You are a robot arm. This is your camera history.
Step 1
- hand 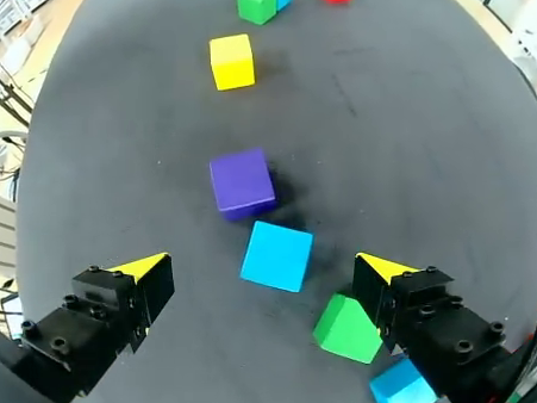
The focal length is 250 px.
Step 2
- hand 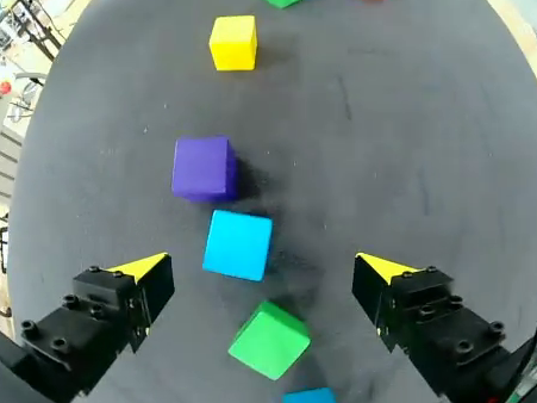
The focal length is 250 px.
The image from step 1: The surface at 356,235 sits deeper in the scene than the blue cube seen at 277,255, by 0.03 m.
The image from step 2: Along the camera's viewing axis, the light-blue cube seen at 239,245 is 0.12 m out.
